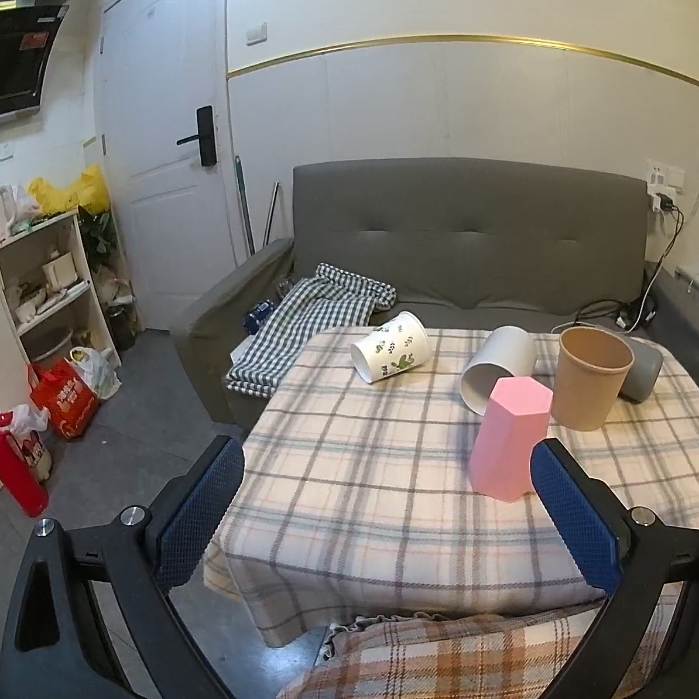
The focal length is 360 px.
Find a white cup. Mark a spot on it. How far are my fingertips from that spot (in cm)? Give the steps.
Where the fingertips would meet: pixel (385, 433), depth ≈ 13.1 cm
White cup: pixel (397, 346), depth ≈ 42.2 cm
Ahead = object depth − fingertip depth = 42.2 − 13.1 = 29.1 cm
Right of the fingertips ≈ 1.4 cm
Down from the fingertips ≈ -2.7 cm
Straight-line distance = √(ahead² + right² + down²) = √(29.1² + 1.4² + (-2.7)²) = 29.3 cm
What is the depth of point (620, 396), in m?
0.383
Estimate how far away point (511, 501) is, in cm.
27.7
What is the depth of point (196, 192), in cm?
127.5
